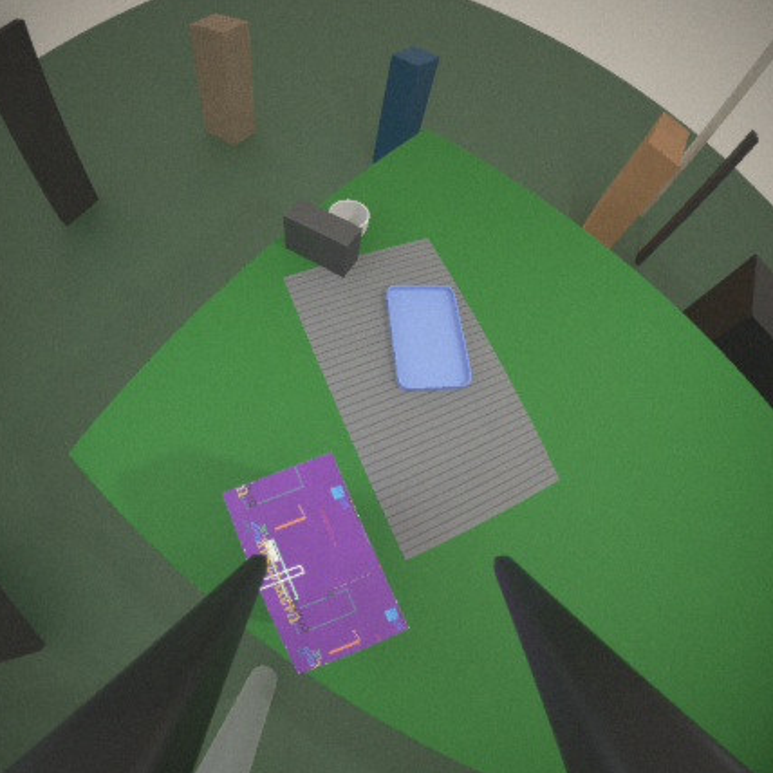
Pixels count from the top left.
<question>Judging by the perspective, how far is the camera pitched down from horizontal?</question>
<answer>67 degrees</answer>
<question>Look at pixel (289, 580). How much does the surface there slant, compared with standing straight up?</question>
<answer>90 degrees</answer>
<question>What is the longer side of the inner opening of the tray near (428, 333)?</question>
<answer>16cm</answer>
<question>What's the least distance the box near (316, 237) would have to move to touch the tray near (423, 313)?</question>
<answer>7cm</answer>
